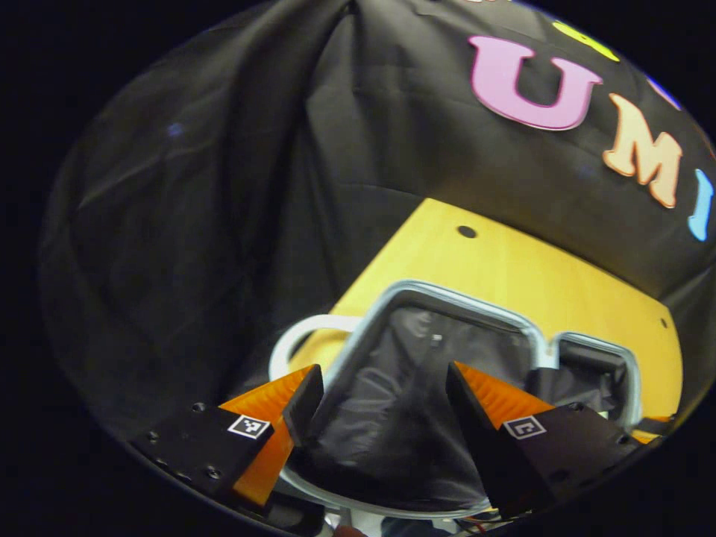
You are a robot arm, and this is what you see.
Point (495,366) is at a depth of 23.0 centimeters.
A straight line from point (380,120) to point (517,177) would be 40.3 centimeters long.
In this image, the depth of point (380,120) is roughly 53.8 centimeters.
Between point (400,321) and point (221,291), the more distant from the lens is point (221,291).
